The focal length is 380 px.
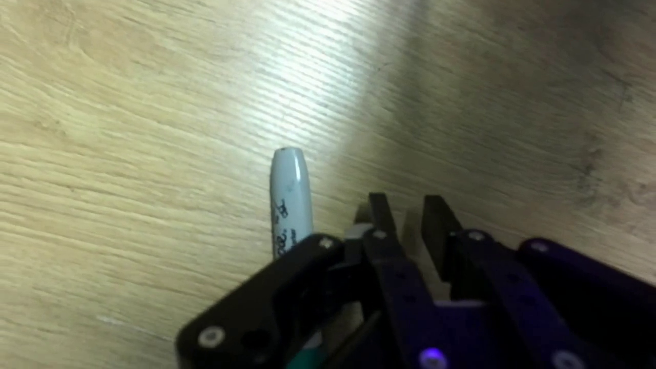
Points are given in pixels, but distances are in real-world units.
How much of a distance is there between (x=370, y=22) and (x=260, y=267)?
0.454 feet

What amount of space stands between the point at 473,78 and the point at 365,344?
0.550 ft

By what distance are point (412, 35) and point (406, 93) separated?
3.2 cm

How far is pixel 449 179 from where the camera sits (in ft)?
0.655

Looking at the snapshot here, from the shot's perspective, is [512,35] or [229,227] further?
[512,35]

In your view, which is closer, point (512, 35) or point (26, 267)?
point (26, 267)

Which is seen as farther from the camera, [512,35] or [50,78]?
[512,35]

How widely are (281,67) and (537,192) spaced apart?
0.153m

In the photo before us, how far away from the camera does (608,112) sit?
215 millimetres

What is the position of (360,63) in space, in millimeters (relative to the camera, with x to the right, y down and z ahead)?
(15, -63, 196)

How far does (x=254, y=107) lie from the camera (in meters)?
0.187

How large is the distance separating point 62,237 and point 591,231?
0.271m

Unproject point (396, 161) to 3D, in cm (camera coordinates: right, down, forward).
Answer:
(3.4, -1.2, 19.6)

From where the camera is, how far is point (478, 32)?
8.09 inches

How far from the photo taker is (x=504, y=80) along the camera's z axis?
206 millimetres

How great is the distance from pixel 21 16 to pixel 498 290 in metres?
0.227

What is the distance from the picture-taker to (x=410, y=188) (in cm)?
19.6

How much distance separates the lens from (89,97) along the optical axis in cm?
17.7

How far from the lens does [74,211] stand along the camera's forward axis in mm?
175

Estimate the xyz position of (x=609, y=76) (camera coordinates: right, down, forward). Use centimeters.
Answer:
(16.0, -6.2, 21.6)

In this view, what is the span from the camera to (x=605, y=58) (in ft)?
0.709
